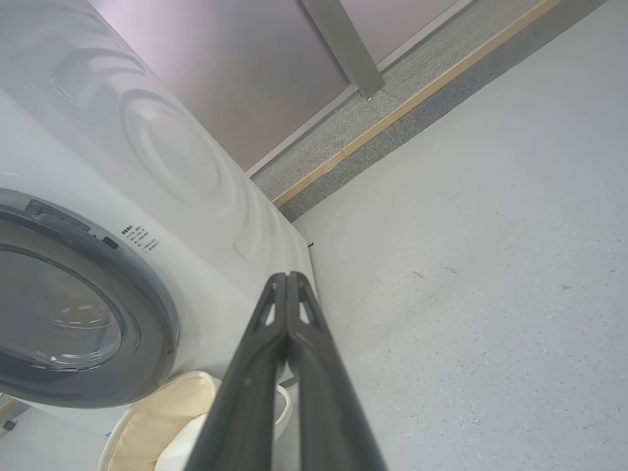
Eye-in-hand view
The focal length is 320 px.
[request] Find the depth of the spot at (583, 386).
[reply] 424 millimetres
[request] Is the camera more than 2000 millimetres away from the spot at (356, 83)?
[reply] No
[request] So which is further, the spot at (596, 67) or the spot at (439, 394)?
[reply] The spot at (596, 67)
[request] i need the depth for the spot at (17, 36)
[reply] 386 millimetres
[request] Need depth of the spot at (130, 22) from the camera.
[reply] 1031 millimetres
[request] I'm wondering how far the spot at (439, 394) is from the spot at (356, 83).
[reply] 1060 millimetres
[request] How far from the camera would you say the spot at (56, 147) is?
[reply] 359 millimetres
